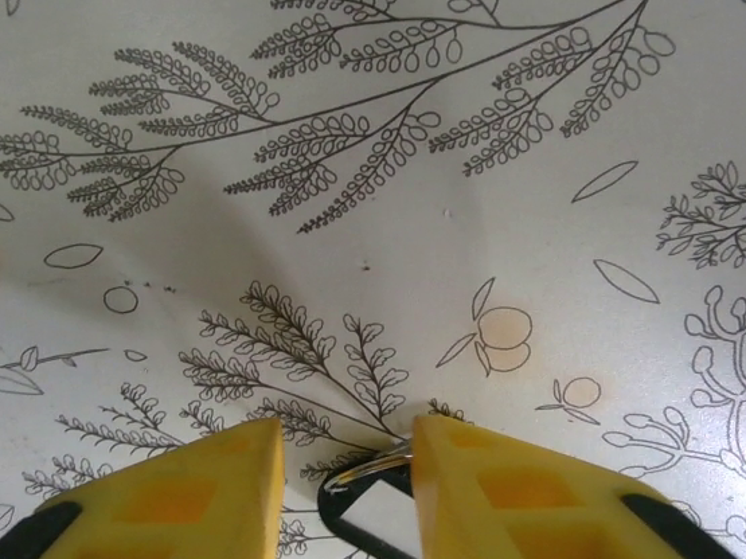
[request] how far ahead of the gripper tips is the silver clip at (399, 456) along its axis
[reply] The gripper's remaining advance to be level with the silver clip at (399, 456) is 6 millimeters.
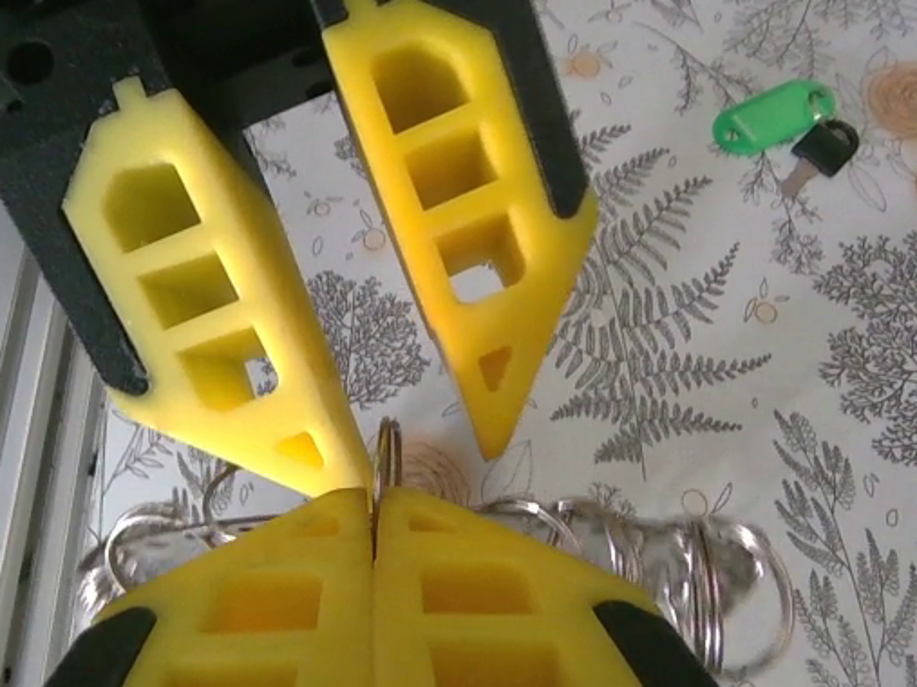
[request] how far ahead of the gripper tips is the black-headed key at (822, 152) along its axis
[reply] The gripper's remaining advance to be level with the black-headed key at (822, 152) is 190 millimeters.
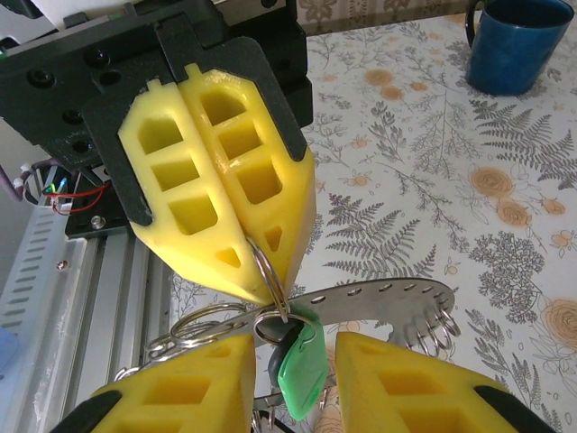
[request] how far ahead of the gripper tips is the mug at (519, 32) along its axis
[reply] The gripper's remaining advance to be level with the mug at (519, 32) is 343 millimeters.
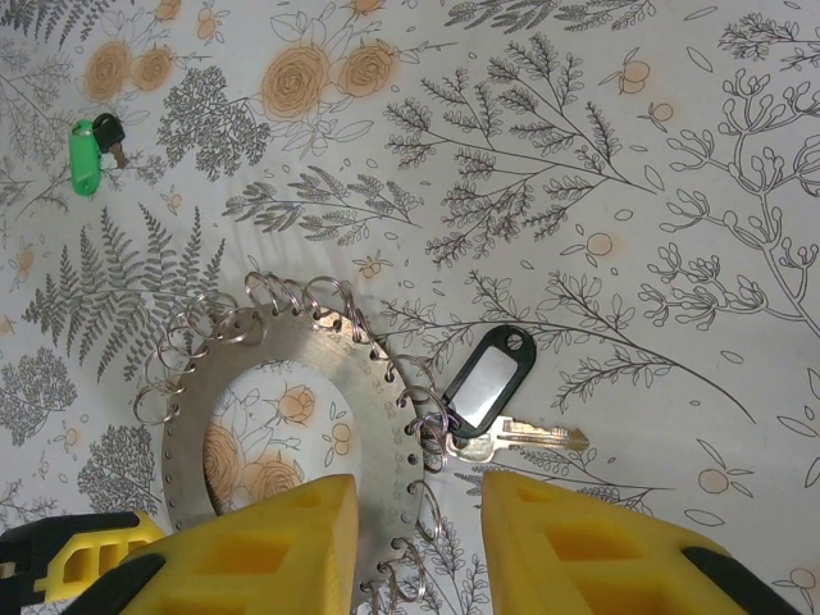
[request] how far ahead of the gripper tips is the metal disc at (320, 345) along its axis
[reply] The gripper's remaining advance to be level with the metal disc at (320, 345) is 128 millimeters.
